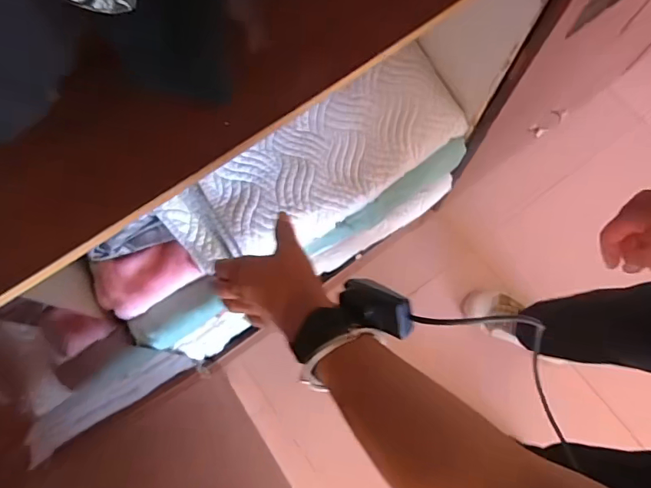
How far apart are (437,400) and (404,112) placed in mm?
478

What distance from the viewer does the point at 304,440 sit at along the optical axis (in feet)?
3.246

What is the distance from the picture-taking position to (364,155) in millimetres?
686

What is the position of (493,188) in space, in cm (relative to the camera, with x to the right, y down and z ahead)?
(42.0, -13.9, 120.4)

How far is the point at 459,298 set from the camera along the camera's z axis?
1.148 meters

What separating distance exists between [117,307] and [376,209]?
38.5 centimetres

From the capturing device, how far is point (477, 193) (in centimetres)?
120.5

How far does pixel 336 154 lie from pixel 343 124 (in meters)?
0.045

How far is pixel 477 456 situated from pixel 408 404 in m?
0.052

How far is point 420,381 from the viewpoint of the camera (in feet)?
1.062

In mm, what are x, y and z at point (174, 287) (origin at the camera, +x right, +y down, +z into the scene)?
(-200, 58, 638)

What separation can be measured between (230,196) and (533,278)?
0.830m

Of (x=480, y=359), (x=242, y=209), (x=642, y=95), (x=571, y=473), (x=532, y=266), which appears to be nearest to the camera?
(x=571, y=473)

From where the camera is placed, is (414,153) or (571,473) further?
(414,153)

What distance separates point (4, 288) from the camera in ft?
1.069

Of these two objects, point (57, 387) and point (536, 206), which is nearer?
point (57, 387)

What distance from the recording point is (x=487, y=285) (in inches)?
45.41

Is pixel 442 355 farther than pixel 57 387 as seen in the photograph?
Yes

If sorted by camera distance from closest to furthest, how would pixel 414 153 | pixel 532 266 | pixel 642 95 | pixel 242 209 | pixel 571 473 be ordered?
pixel 571 473 → pixel 242 209 → pixel 414 153 → pixel 532 266 → pixel 642 95

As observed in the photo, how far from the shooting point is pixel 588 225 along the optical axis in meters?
1.138

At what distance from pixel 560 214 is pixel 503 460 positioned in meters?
1.033

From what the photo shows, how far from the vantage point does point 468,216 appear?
3.925 feet

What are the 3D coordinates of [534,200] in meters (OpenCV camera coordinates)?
(0.512, -0.106, 1.178)
